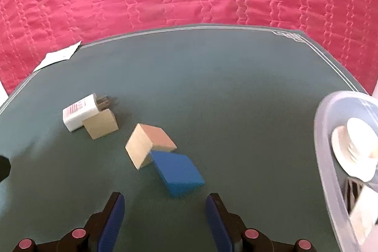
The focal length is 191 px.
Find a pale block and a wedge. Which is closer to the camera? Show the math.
Pale block: pixel (148, 145), depth ~ 14.5 cm
Wedge: pixel (101, 123), depth ~ 18.0 cm
Comparison: 14.5 < 18.0
Answer: pale block
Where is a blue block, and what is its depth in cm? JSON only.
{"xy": [177, 173], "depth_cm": 12.9}
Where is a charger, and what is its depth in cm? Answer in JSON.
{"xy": [79, 115], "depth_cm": 19.2}
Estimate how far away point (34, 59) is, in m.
0.537
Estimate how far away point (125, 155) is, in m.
0.167
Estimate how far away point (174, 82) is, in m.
0.233
